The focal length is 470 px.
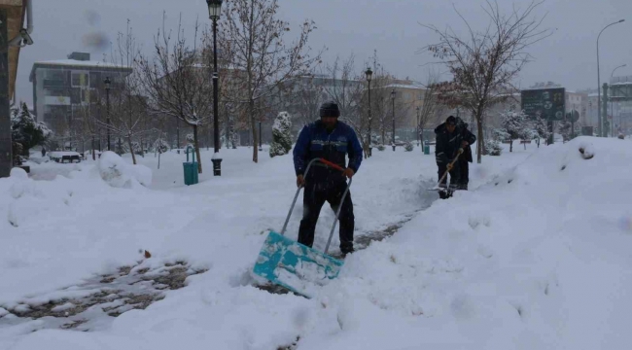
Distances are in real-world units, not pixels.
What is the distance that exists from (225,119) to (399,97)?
37.6m

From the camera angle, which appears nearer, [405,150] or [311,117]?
[405,150]

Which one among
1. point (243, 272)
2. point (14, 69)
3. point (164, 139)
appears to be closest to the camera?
point (243, 272)

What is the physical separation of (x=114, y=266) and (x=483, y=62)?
1506cm

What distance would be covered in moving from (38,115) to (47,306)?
289ft

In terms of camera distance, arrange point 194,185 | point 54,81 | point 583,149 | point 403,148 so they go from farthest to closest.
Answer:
point 54,81, point 403,148, point 194,185, point 583,149

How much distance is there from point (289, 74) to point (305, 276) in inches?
745

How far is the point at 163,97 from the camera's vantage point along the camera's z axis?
61.9 ft

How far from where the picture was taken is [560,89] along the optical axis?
104 ft

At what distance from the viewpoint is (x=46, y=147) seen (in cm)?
5738

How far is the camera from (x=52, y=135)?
49.3 m

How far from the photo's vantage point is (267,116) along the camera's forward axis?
92.5 ft

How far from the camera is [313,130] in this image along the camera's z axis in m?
5.23

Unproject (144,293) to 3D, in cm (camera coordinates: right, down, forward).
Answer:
(-159, 110, 441)

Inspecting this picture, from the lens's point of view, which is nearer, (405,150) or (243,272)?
(243,272)

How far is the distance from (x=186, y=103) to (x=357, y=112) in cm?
1694

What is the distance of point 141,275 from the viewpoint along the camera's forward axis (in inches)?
197

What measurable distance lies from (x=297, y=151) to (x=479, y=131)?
13940mm

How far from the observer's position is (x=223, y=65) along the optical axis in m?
22.0

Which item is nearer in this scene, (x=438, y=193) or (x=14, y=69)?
(x=438, y=193)

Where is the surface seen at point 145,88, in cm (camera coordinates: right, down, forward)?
(-766, -386, 2130)

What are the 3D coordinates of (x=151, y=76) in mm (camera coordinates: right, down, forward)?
(-6821, -4084, 19641)

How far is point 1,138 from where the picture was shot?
12602 mm
